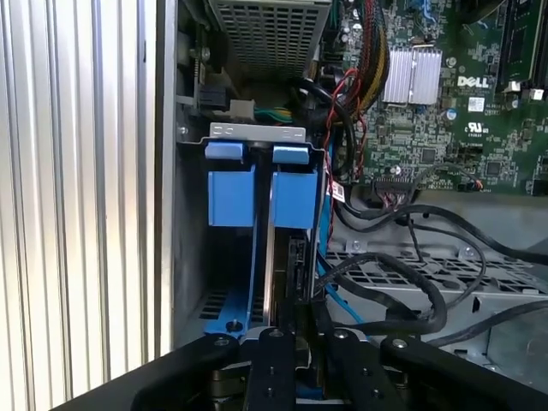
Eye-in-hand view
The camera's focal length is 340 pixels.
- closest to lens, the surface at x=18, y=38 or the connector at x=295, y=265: the connector at x=295, y=265
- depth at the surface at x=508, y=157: 29.2 cm
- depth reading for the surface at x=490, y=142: 29.0 cm
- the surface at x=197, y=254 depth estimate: 21.3 cm
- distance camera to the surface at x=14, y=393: 34.0 cm
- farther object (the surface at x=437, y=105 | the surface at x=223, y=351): the surface at x=437, y=105
